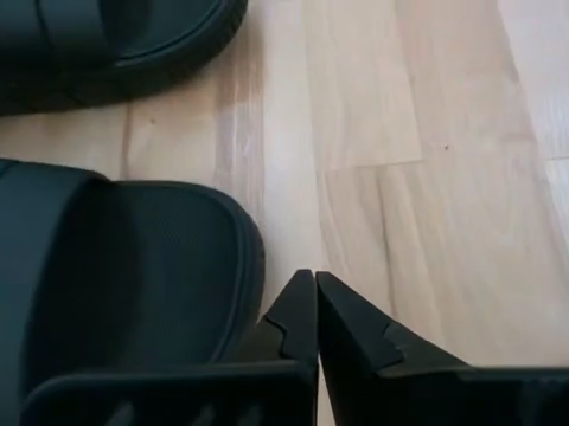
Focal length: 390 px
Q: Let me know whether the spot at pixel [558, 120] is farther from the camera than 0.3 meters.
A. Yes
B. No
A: B. No
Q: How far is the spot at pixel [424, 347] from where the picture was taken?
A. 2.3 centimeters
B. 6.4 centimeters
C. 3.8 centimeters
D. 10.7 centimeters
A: B. 6.4 centimeters
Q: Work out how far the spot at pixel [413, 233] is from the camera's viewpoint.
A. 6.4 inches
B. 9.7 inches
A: A. 6.4 inches
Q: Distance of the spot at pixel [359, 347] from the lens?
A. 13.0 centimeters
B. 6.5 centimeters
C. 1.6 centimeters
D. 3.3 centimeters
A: B. 6.5 centimeters
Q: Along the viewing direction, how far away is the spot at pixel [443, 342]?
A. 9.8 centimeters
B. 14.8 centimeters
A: B. 14.8 centimeters
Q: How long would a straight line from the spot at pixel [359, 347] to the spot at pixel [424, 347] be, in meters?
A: 0.011 meters
